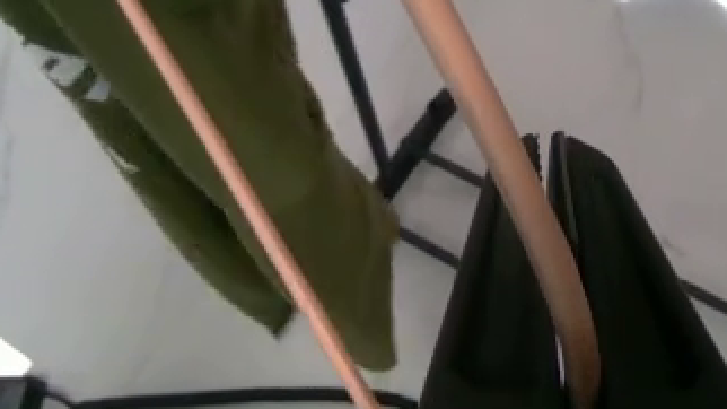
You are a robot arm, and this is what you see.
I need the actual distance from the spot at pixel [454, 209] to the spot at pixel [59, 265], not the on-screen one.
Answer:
The vector from the spot at pixel [454, 209] to the spot at pixel [59, 265] has a length of 2.2 feet.
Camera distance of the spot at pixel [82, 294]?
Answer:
The picture puts the spot at pixel [82, 294] at a depth of 4.2 feet.
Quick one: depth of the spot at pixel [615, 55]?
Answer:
From the lens, the spot at pixel [615, 55] is about 4.3 feet away.
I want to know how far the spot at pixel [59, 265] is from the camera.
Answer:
The camera sees the spot at pixel [59, 265] at a depth of 4.3 feet.
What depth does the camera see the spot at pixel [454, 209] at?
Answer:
Seen from the camera, the spot at pixel [454, 209] lies at a depth of 4.0 feet.
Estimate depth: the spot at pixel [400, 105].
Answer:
The camera depth at the spot at pixel [400, 105] is 4.4 feet.
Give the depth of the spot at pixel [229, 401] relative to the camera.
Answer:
The spot at pixel [229, 401] lies at roughly 3.8 feet from the camera.
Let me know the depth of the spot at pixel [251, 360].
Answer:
Looking through the camera, the spot at pixel [251, 360] is about 3.9 feet away.
